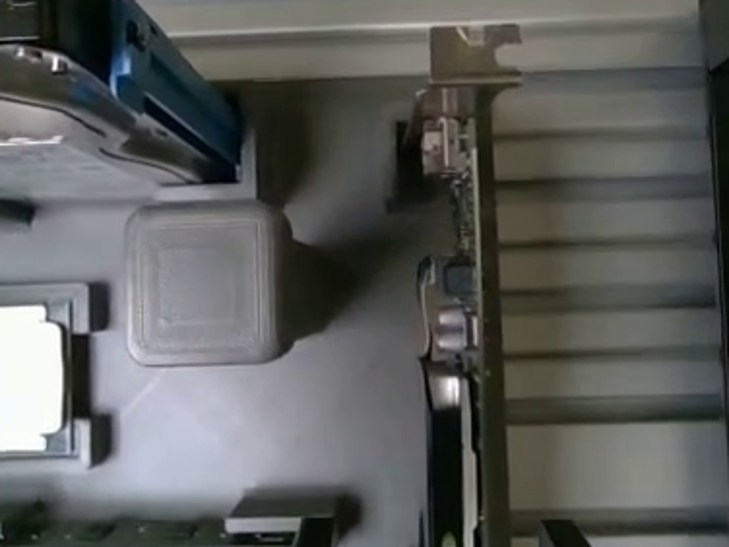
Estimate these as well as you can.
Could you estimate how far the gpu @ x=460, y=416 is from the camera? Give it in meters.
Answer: 0.195 m.
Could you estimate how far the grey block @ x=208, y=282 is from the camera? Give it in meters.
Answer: 0.134 m.
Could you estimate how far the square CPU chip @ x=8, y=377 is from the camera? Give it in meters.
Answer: 0.264 m.
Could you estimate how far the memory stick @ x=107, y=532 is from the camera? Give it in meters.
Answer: 0.262 m.
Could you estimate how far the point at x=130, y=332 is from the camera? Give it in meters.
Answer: 0.137 m.
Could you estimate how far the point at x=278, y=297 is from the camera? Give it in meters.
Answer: 0.135 m.
